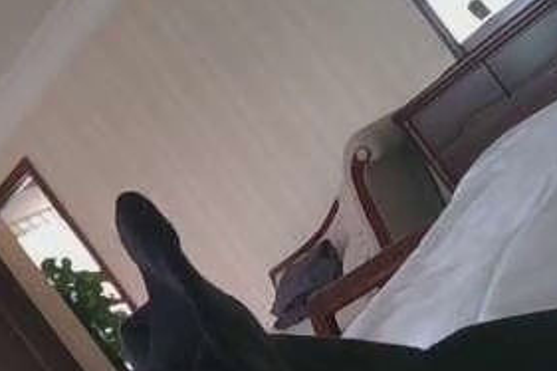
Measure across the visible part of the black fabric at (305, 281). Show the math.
Actual size ~ 40.8 cm
Opposite edges: (276, 316), (334, 248)
Size in pixels = sqrt((334 - 276)**2 + (316 - 248)**2) = 89 px
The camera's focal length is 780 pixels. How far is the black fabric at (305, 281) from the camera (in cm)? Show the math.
Distance = focal length * actual size / size in pixels = 780 * 40.8 / 89 = 357.6 cm
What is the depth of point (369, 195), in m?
2.987
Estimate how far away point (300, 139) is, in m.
3.841
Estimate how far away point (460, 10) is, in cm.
323.0
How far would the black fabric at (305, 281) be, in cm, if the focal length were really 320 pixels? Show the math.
Distance = focal length * actual size / size in pixels = 320 * 40.8 / 89 = 146.7 cm
